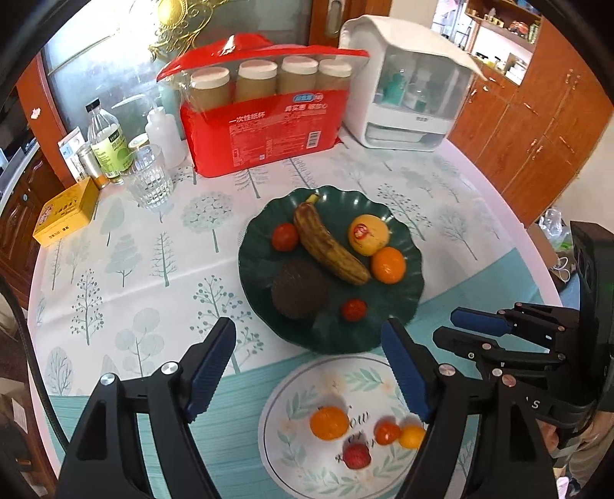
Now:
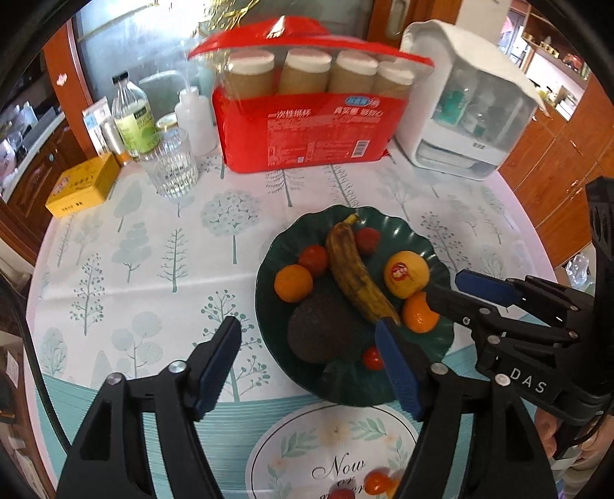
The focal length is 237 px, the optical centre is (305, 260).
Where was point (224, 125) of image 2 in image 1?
[192, 136]
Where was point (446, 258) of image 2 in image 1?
[406, 220]
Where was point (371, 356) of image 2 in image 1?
[349, 308]
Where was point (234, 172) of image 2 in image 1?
[205, 177]
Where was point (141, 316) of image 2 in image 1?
[139, 314]
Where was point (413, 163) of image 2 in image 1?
[364, 145]
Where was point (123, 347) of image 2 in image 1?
[126, 346]
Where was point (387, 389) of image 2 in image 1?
[371, 337]
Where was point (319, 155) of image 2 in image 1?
[278, 150]
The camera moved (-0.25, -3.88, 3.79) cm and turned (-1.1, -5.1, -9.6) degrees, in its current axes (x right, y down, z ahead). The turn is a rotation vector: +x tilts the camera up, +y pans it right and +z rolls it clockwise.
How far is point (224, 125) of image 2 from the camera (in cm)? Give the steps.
In image 1: (192, 136)
Lens distortion: too large to triangulate
Depth by eye: about 26.3 cm
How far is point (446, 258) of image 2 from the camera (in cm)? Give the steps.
In image 1: (406, 220)
Lens distortion: too large to triangulate
Depth by eye: about 31.2 cm
